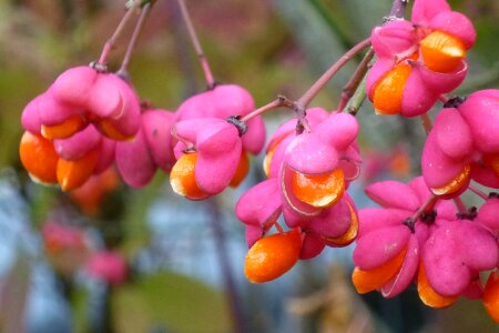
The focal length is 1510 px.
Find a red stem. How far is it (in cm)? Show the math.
Pixel: (331, 73)
Endpoints: (298, 106), (368, 38)
Apparent size = √((368 − 298)² + (106 − 38)²) = 98 px
True size ≈ 1.0 cm
Distance from the camera = focal length × true size / apparent size = 1510 × 1.0 / 98 = 15.4 cm
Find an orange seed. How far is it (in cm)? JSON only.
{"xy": [273, 256], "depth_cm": 16.1}
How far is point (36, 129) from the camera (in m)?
0.180
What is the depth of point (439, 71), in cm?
15.6
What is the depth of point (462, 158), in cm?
16.0
